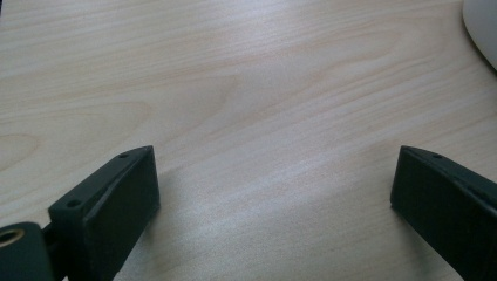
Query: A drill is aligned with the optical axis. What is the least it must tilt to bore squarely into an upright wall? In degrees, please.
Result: 63
